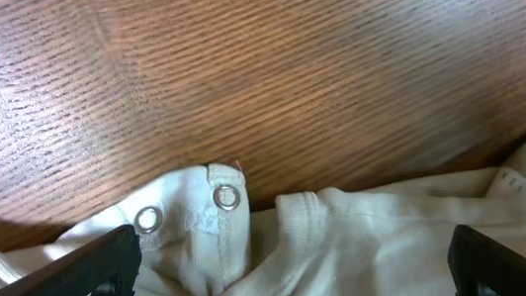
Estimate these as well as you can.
- fingers to the metal snap seen at (224, 192) forward along the tool axis: 1.0in.
- fingertip-to-metal snap seen at (224, 192) lateral offset: 1.0in to the left.
